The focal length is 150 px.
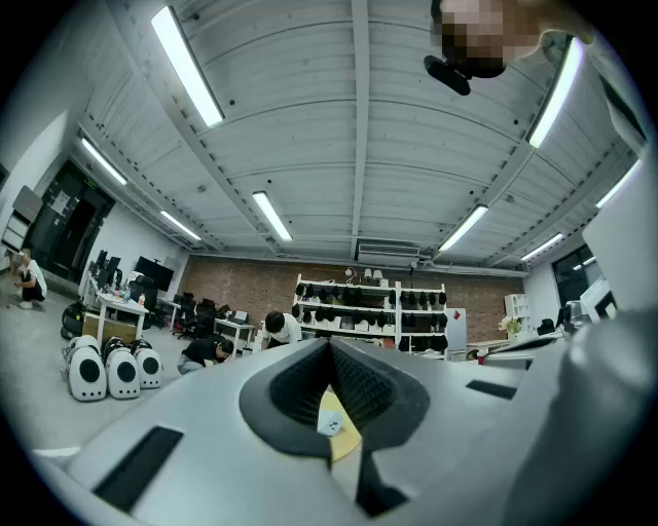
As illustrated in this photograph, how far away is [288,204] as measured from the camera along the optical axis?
2551 mm

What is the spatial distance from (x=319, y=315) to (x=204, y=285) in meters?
3.697

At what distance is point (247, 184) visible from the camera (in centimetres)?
213.0

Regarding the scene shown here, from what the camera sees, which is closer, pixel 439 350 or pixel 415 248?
pixel 439 350

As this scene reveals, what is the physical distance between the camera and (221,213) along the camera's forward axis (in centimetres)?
284.5

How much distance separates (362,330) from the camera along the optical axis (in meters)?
2.576

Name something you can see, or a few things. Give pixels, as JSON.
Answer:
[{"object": "table", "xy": [348, 440]}, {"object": "pale pouch", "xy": [331, 421]}]

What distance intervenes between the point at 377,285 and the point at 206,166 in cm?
356.3

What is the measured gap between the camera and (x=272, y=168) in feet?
6.108

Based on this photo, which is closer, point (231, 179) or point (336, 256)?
point (231, 179)

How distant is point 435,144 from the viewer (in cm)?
123.3

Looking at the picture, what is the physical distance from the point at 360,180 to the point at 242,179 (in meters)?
1.745

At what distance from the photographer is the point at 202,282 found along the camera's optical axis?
395.2cm

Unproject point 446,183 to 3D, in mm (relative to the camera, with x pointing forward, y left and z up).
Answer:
(1648, -1610, 1072)

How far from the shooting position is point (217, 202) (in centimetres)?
255.2

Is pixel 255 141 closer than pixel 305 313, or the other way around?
pixel 255 141

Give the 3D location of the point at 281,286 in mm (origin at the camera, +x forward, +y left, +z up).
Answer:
(3711, 1113, -568)

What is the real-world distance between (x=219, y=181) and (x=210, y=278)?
325.1 centimetres
